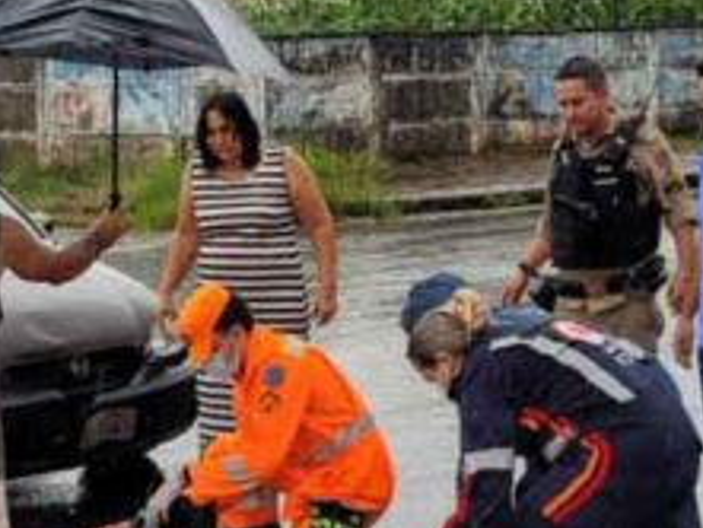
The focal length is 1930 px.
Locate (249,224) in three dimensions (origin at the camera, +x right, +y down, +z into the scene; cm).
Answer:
(-36, -14, 679)

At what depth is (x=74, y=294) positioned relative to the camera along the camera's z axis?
7.82 metres

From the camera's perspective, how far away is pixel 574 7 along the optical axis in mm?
25952

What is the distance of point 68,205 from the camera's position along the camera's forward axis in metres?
20.3

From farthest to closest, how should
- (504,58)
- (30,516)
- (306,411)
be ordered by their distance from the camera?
(504,58), (30,516), (306,411)

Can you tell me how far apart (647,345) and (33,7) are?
8.89 ft

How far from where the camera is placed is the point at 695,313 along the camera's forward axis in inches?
252

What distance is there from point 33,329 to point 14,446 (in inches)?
19.2

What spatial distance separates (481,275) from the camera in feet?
46.9

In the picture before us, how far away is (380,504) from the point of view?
19.3 ft

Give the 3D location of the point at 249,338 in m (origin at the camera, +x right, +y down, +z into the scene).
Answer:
(-0.31, 0.23, 5.86)

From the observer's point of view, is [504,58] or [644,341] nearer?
[644,341]

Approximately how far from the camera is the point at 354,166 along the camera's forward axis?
2117 cm

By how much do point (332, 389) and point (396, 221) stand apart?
44.3 ft

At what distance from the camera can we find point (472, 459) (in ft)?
15.9

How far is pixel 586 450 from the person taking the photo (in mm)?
4841

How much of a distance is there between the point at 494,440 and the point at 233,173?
2283 millimetres

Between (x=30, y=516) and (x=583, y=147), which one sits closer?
(x=583, y=147)

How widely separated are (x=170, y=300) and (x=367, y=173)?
13.9m

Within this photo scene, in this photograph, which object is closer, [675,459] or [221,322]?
[675,459]

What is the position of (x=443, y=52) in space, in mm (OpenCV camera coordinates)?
(1105, -2527, 23351)

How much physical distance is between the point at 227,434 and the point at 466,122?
685 inches

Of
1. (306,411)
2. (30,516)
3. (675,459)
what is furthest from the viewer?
(30,516)
